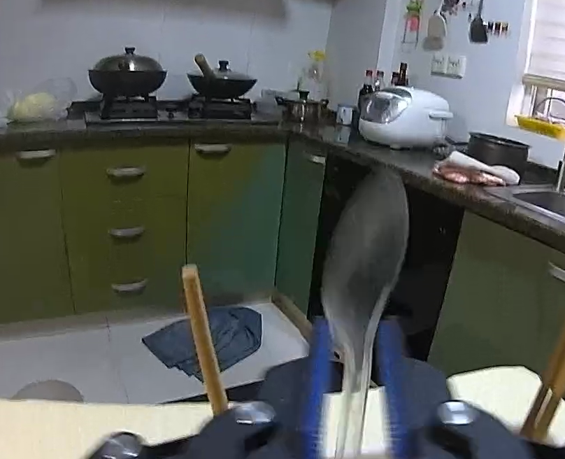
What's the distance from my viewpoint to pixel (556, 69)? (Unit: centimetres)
Somewhere near 122.9 cm.
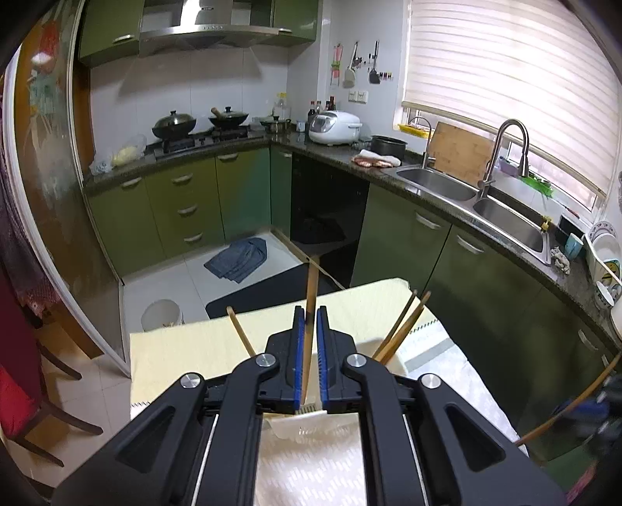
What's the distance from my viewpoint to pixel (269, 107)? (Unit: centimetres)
Somewhere near 186.9 cm.
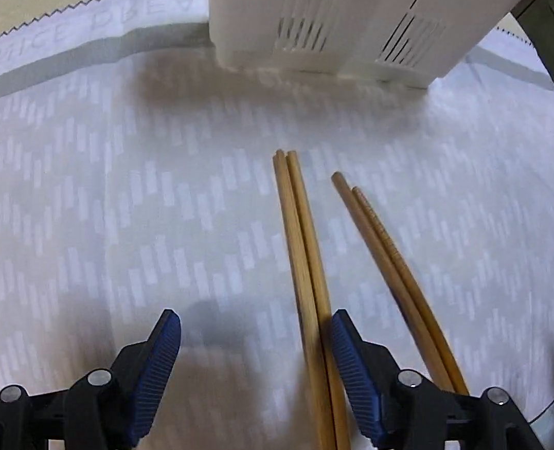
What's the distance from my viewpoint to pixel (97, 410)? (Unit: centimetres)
Somewhere near 5.9 cm.
